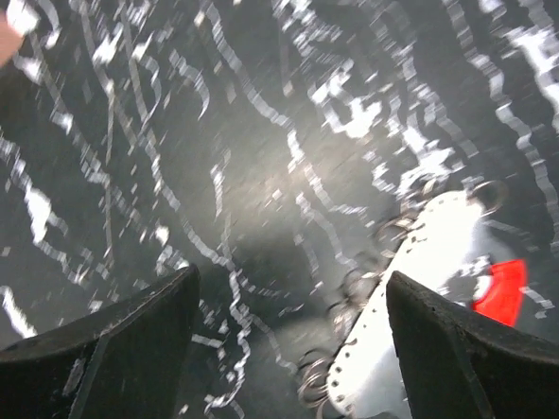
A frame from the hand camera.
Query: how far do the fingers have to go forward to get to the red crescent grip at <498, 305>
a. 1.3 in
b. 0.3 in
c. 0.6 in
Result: a. 1.3 in
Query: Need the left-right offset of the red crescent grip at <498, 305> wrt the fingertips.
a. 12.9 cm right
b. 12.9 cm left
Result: a. 12.9 cm right
